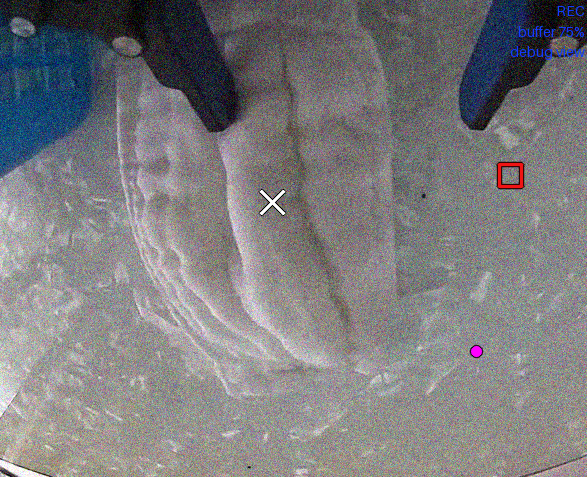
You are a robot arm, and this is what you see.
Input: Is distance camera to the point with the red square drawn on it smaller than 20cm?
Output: yes
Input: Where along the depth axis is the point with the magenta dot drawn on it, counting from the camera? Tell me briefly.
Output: The camera is 16.4cm from the point with the magenta dot drawn on it.
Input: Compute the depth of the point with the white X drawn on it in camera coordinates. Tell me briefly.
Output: The camera is 12.4cm from the point with the white X drawn on it.
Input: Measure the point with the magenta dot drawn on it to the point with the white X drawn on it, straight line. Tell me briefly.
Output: Straight line: 11.9cm.
